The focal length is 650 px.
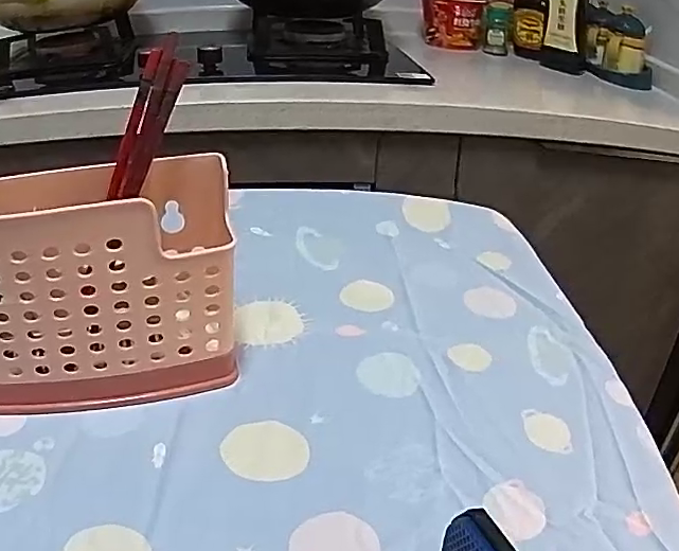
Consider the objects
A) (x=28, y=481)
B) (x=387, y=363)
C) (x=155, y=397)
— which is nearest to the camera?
(x=28, y=481)

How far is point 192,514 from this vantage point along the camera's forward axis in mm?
340

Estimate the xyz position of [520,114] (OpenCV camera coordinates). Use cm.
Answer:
(26.2, -22.5, 88.7)

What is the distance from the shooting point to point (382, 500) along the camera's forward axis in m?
0.36

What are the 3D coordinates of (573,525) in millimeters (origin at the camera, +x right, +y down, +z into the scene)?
(147, 141, 357)

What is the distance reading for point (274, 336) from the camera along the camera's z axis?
492 mm

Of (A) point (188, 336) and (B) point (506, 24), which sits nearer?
(A) point (188, 336)

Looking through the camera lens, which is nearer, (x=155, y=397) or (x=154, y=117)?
(x=154, y=117)

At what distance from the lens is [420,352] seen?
489 millimetres

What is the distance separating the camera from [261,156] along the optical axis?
88.4 centimetres

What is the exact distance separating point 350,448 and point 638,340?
93.8cm

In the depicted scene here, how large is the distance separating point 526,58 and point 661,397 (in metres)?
0.72

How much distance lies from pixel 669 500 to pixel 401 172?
62.7 centimetres

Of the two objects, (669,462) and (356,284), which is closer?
(356,284)

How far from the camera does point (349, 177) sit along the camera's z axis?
0.92 metres

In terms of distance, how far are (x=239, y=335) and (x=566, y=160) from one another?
2.153ft

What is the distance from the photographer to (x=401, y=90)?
3.025ft

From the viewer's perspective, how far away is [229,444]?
39.0 centimetres

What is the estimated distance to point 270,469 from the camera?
0.38 m

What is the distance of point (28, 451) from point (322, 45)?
34.95 inches

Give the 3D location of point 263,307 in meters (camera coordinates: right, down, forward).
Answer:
(-0.061, 0.026, 0.524)

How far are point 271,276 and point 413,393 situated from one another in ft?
0.59

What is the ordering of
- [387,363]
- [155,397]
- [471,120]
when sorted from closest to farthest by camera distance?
[155,397] → [387,363] → [471,120]
